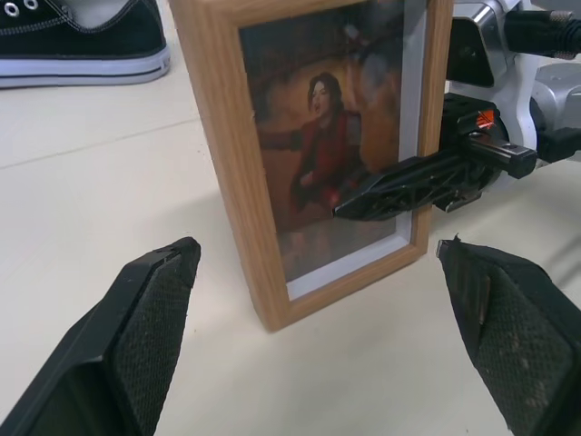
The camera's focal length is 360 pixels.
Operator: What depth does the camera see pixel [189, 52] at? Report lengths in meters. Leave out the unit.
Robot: 0.109
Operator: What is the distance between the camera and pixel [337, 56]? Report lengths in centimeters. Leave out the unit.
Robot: 13.4
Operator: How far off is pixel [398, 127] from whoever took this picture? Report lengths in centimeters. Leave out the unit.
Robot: 16.3
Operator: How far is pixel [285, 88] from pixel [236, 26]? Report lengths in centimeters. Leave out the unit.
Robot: 2.9
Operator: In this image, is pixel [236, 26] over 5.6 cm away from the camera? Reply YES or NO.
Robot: YES
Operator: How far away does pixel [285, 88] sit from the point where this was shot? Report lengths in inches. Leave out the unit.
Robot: 5.1
